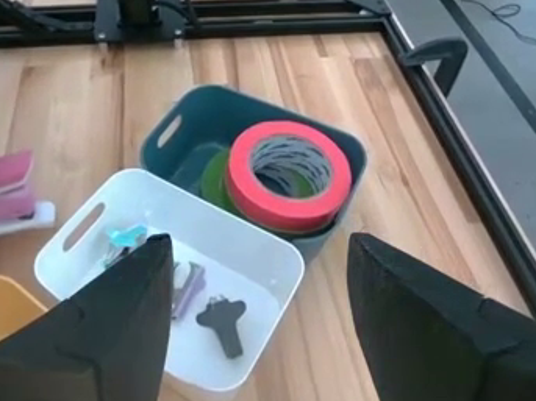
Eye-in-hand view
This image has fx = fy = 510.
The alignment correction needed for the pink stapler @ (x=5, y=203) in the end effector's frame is 21.1 centimetres left and 14.2 centimetres down.
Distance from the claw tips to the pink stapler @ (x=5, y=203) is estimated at 42.2 centimetres.
